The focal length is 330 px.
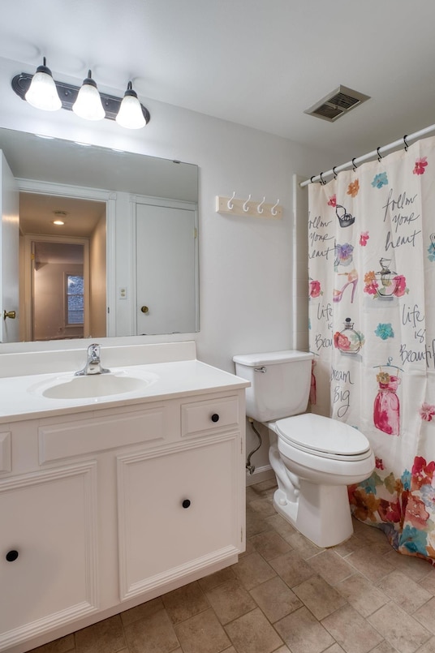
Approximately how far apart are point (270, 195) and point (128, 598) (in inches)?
79.1

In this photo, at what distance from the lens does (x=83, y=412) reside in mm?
1022

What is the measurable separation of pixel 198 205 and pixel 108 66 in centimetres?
71

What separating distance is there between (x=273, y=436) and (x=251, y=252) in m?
1.13

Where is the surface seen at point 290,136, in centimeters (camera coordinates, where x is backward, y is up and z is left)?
(-199, 119, -46)

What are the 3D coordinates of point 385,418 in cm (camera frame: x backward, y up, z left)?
(-161, -44, -82)

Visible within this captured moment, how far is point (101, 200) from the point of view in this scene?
1534mm

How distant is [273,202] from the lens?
199 centimetres

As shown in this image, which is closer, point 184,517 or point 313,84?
point 184,517

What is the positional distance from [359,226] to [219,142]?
2.96 feet

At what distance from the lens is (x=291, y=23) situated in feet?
3.86

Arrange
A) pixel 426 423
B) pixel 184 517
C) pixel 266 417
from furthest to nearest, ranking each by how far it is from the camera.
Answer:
pixel 266 417 → pixel 426 423 → pixel 184 517

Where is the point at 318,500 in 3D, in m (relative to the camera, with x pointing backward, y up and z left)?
(-1.55, -0.79, -0.47)

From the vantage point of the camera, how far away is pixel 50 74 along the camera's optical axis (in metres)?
1.27

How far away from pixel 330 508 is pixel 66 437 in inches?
48.5

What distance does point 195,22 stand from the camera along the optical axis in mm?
1163

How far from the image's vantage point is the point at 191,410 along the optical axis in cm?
119

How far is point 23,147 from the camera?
1381 millimetres

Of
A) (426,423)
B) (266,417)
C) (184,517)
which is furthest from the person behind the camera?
(266,417)

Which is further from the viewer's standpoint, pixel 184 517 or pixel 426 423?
pixel 426 423

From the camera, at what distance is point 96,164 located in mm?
1511

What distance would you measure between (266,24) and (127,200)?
91 centimetres

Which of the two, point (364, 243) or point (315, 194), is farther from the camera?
point (315, 194)
